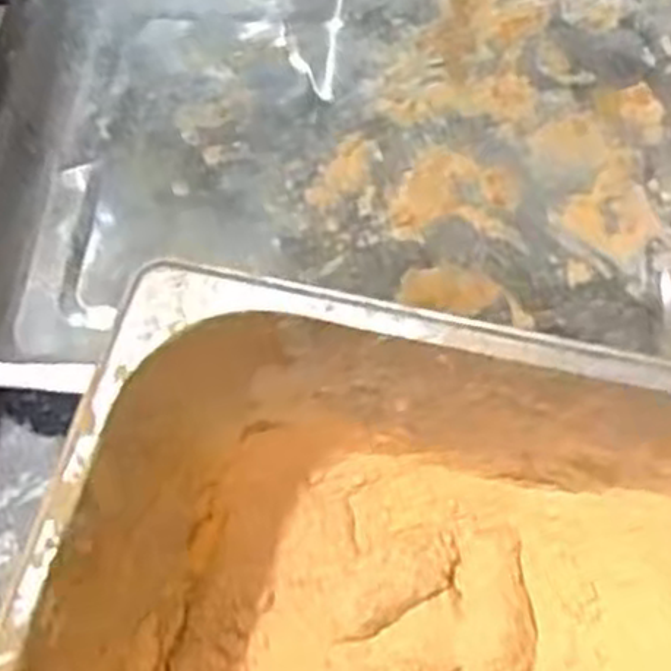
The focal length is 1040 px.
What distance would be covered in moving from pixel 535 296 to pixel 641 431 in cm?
14.3

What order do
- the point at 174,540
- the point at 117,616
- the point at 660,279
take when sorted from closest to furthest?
1. the point at 117,616
2. the point at 174,540
3. the point at 660,279

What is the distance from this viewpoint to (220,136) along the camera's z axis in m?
0.551

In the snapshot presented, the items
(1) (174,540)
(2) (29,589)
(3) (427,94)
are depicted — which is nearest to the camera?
(2) (29,589)

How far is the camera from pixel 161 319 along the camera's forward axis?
0.366 metres

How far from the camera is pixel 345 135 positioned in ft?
1.802

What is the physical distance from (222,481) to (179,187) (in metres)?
0.165

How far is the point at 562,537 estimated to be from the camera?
17.93 inches

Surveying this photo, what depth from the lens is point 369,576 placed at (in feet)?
1.463

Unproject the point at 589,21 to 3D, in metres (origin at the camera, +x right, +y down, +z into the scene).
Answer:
(0.138, -0.171, 0.543)

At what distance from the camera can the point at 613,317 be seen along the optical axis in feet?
1.632

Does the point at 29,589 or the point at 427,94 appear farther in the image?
the point at 427,94

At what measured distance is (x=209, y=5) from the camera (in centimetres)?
58.0

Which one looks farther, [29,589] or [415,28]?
[415,28]

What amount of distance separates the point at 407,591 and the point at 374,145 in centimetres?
23.0

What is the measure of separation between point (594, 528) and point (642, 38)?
261mm

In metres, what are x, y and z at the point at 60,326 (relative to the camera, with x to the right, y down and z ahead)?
(-0.131, -0.006, 0.516)

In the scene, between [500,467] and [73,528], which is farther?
[500,467]

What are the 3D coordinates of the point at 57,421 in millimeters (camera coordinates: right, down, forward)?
(-129, 39, 511)

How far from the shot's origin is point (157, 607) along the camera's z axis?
0.428 meters

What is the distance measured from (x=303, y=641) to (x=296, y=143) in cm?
24.8

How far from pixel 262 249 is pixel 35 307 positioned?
111 millimetres

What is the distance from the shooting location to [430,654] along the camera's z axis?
0.441 meters
